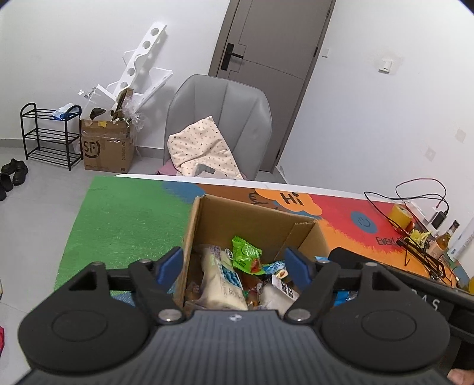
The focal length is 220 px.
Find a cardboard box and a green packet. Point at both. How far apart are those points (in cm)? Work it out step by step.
Cardboard box: pixel (216, 218), depth ≈ 26.4 cm
Green packet: pixel (247, 256), depth ≈ 25.1 cm
Gap in the image plane ≈ 5.7 cm
Depth gap = 26.4 − 25.1 = 1.3 cm
Distance = √(gap in the image plane² + depth gap²) = √(5.7² + 1.3²) = 5.8 cm
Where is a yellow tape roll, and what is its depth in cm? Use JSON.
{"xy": [400, 215], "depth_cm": 53.9}
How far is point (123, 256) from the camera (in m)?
0.27
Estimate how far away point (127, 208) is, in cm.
33.9
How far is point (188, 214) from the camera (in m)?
0.37
